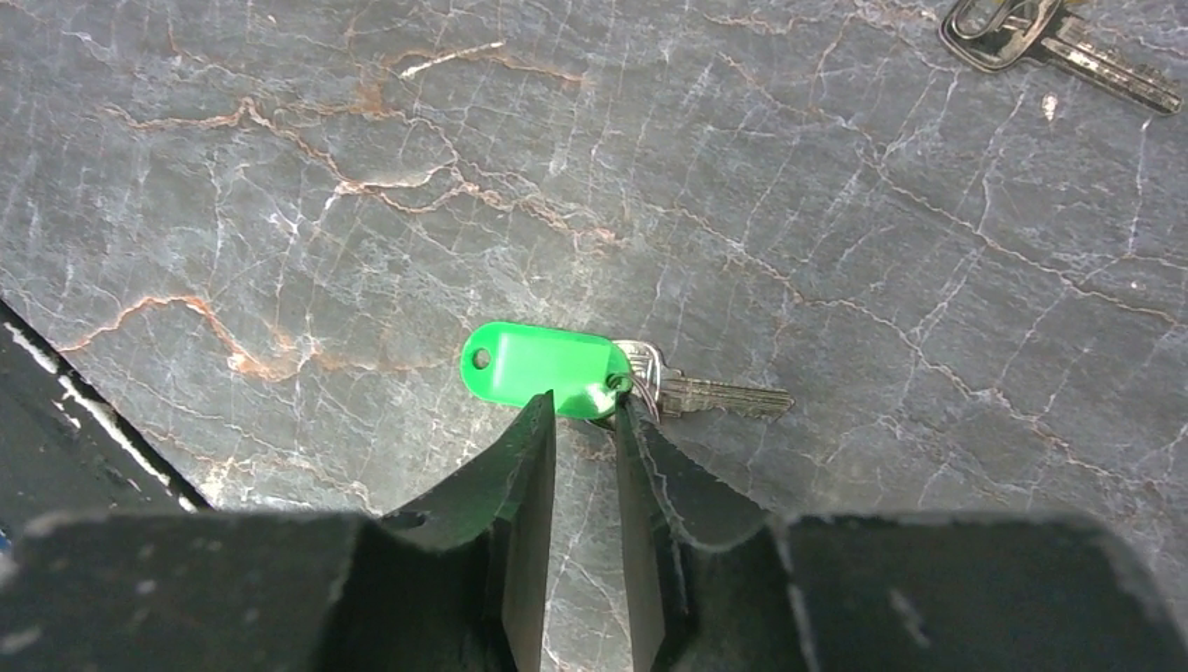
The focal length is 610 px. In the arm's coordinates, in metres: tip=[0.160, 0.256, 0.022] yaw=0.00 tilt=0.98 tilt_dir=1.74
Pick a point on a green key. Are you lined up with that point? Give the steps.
Green key: at (526, 360)
Where the gripper would land if it went straight down: (591, 404)
Gap right in the image ≈ -0.018 m
Gap up in the image ≈ 0.011 m
Image right, in the arm's axes = (cos(yaw), sin(yaw)) = (cos(0.00), sin(0.00)) = (1.000, 0.000)
Image up, in the arm's axes = (-sin(yaw), cos(yaw)) = (0.000, 1.000)
Move = gap right · image right + gap up · image up = -0.018 · (1.000, 0.000) + 0.011 · (0.000, 1.000) = (-0.018, 0.011) m
New position = tip + move = (0.160, 0.256) + (-0.018, 0.011) = (0.142, 0.267) m
Length of the move = √((-0.018)² + 0.011²) = 0.021 m
Lined up (within 0.02 m)? 0.021 ≥ 0.02, so no
